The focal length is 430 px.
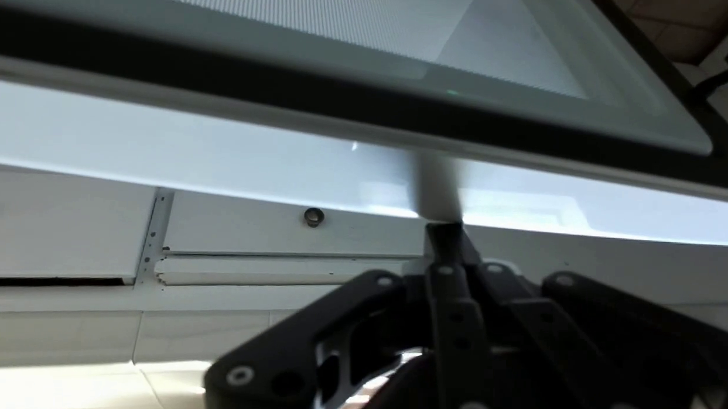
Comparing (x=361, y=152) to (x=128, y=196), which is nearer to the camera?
(x=361, y=152)

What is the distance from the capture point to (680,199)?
0.172 m

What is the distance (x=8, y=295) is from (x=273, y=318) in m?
0.307

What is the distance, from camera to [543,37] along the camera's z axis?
0.259 m

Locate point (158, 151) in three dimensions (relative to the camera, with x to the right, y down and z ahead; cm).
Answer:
(-5.8, -1.5, 12.1)

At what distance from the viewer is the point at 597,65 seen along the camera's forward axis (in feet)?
0.769

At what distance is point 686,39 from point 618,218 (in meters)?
1.536

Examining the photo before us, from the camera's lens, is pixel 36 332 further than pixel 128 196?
No

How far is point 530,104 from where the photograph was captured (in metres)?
0.165

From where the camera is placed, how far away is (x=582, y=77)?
0.232m

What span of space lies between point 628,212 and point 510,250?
0.570 metres

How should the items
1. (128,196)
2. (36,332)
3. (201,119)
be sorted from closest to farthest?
(201,119) → (36,332) → (128,196)

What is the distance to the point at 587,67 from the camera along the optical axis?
0.773 feet

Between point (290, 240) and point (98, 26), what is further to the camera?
point (290, 240)

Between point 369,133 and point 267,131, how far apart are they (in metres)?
0.029

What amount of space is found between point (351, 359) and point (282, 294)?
1.594ft

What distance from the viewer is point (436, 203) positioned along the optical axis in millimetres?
156

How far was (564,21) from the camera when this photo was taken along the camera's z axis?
260 millimetres

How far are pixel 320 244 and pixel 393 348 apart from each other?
529mm

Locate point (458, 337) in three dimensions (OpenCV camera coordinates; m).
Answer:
(0.020, 0.028, 0.090)

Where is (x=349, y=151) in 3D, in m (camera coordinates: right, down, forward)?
(-0.004, -0.016, 0.129)

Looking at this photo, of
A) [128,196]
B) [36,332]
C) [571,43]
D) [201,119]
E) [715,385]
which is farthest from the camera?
[128,196]

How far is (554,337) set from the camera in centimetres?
9.0
